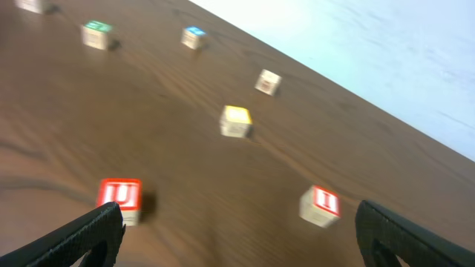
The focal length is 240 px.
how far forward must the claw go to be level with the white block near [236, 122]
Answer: 8.7 in forward.
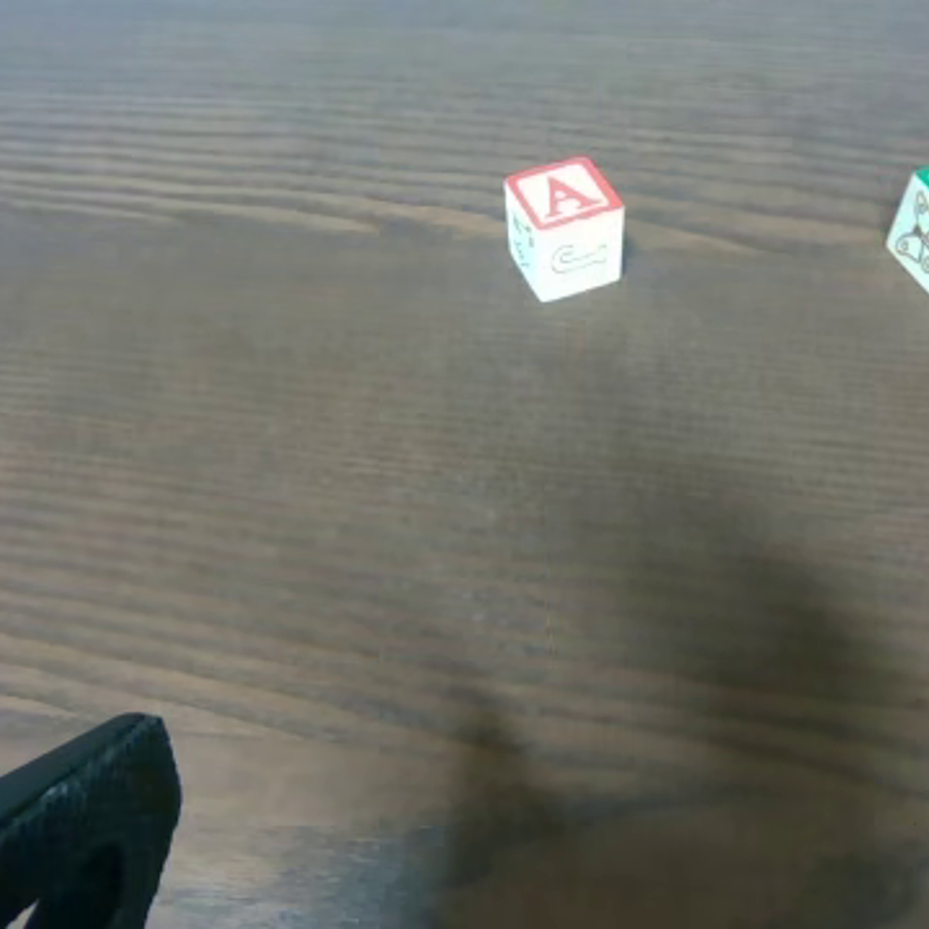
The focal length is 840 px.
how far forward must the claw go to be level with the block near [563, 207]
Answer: 7.7 in forward.
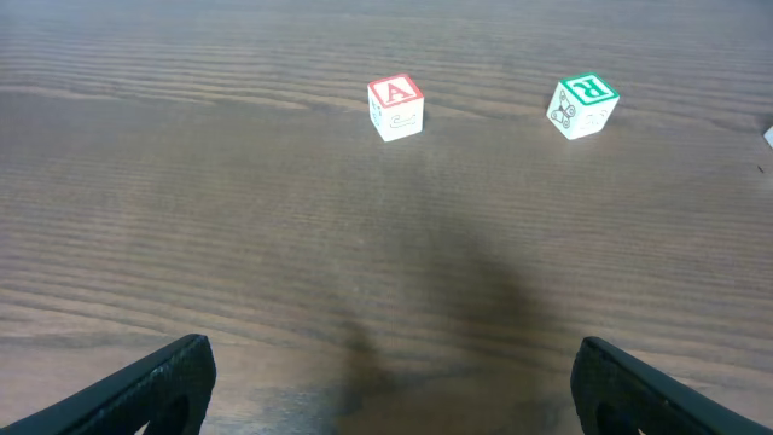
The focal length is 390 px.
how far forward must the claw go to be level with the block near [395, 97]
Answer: 7.7 in forward.
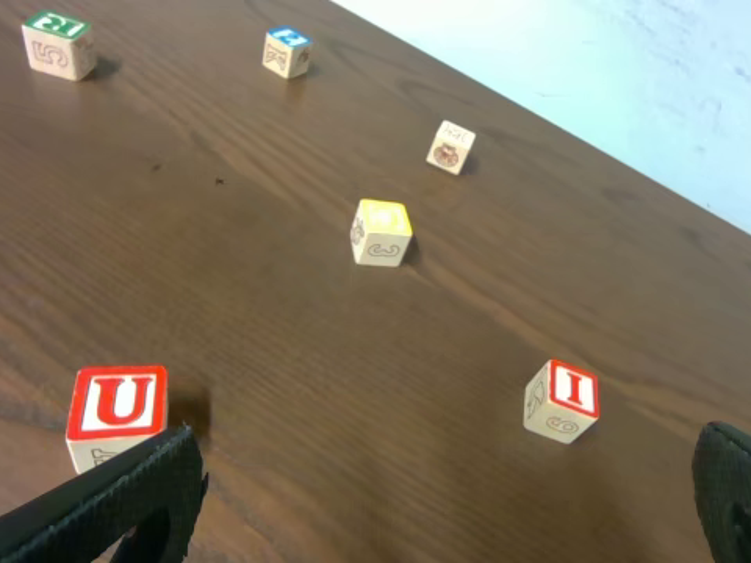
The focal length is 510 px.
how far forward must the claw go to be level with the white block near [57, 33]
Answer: 11.5 in forward.
